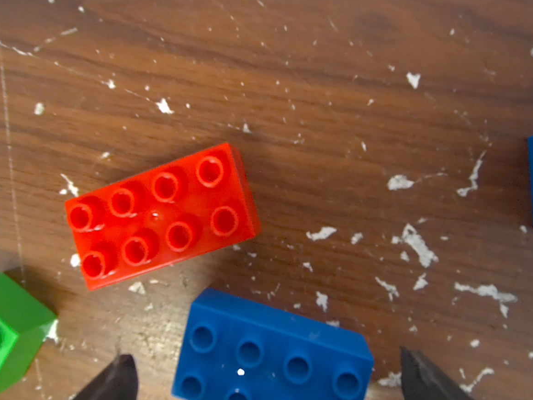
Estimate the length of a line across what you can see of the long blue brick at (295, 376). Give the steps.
Actual size ≈ 5.9 cm
Endpoints: (182, 342), (364, 398)
Size in the image = sqrt((364 - 182)^2 + (398 - 342)^2) = 190 px
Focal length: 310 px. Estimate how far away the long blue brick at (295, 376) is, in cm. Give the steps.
Distance = focal length * actual size / size in the image = 310 * 5.9 / 190 = 9.6 cm
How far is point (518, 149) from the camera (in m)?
0.111
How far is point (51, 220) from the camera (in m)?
0.133
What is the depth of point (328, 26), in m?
0.119
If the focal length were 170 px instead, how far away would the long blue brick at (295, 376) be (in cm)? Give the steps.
Distance = focal length * actual size / size in the image = 170 * 5.9 / 190 = 5.3 cm
